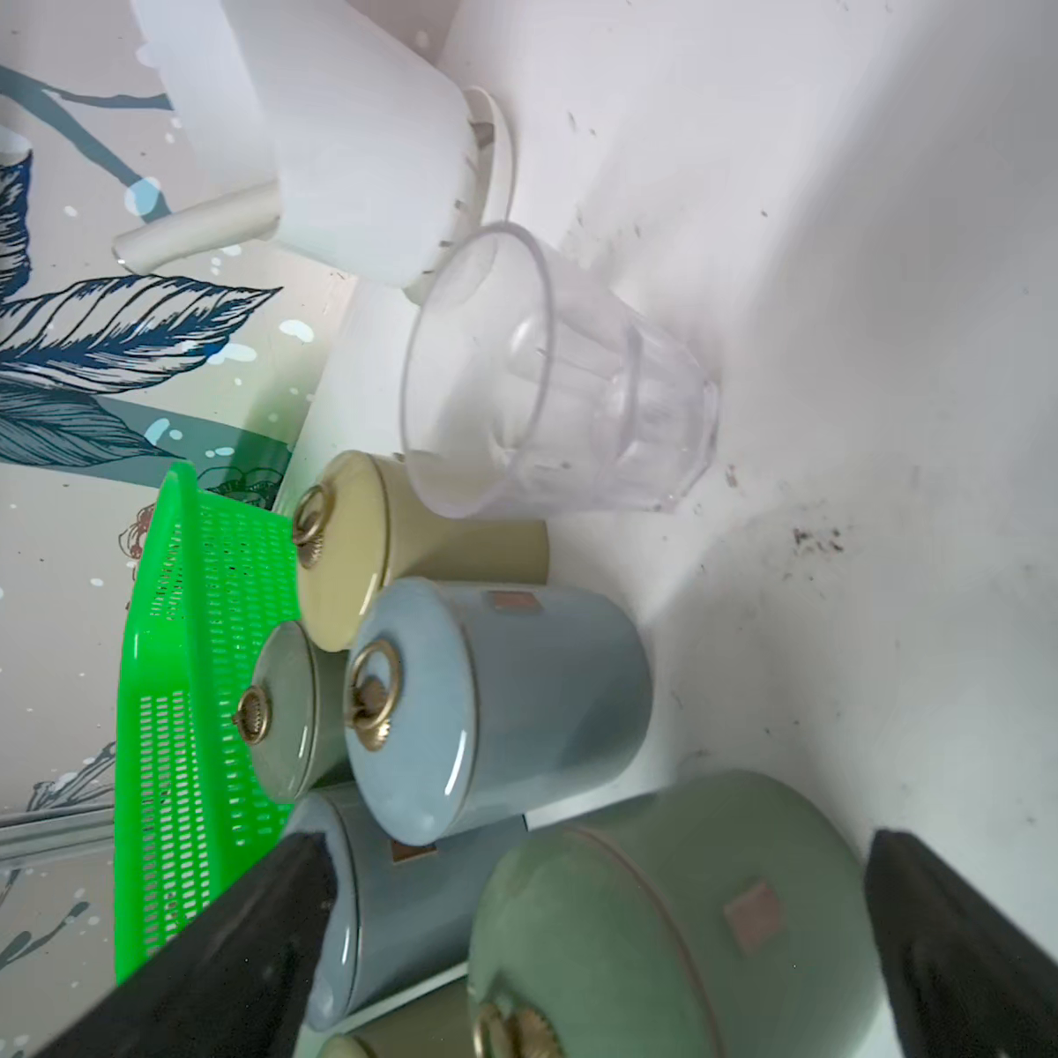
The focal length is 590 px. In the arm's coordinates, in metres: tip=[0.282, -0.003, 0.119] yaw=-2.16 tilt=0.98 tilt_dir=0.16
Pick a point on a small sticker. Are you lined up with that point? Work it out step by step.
Small sticker: pixel (752, 912)
Where the gripper would land if it went straight down: (874, 768)
Error right in the picture ≈ -0.007 m
Error up in the picture ≈ -0.022 m
Picture right, in the arm's axes = (cos(yaw), sin(yaw)) = (cos(-2.16), sin(-2.16)) = (-0.556, -0.831)
Picture up, in the arm's axes = (-sin(yaw), cos(yaw)) = (0.831, -0.556)
Move = error right * picture right + error up * picture up = -0.007 * (-0.556, -0.831) + (-0.022) * (0.831, -0.556) = (-0.014, 0.018) m
Goal = tip + move = (0.282, -0.003) + (-0.014, 0.018) = (0.268, 0.015) m
Distance to move = sqrt((-0.014)^2 + 0.018^2) = 0.023 m
Lined up (within 0.02 m)? 0.023 >= 0.02, so no
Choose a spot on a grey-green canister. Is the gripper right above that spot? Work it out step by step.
Grey-green canister: pixel (670, 927)
Where the gripper would land if it went straight down: (874, 768)
Error right in the picture ≈ -0.011 m
Error up in the picture ≈ -0.021 m
Picture right, in the arm's axes = (cos(yaw), sin(yaw)) = (cos(-2.16), sin(-2.16)) = (-0.556, -0.831)
Picture up, in the arm's axes = (-sin(yaw), cos(yaw)) = (0.831, -0.556)
Move = error right * picture right + error up * picture up = -0.011 * (-0.556, -0.831) + (-0.021) * (0.831, -0.556) = (-0.011, 0.021) m
Goal = tip + move = (0.282, -0.003) + (-0.011, 0.021) = (0.271, 0.018) m
Distance to move = sqrt((-0.011)^2 + 0.021^2) = 0.024 m
Lined up (within 0.02 m)? 0.024 >= 0.02, so no
